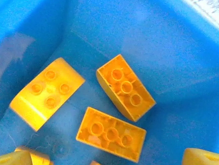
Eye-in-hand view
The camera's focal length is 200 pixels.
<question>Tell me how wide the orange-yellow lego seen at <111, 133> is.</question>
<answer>3.2 cm</answer>
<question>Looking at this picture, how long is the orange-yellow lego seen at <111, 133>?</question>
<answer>6.4 cm</answer>
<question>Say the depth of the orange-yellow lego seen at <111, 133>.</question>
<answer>19.5 cm</answer>
